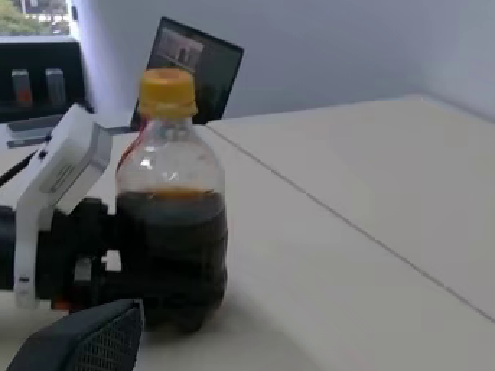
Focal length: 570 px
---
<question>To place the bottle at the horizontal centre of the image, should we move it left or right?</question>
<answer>Right</answer>
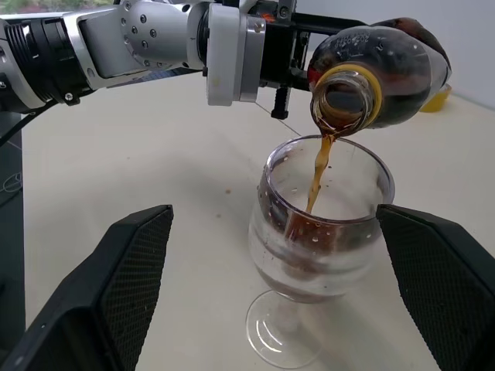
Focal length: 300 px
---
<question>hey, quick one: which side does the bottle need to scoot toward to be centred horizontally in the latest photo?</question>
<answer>Left</answer>
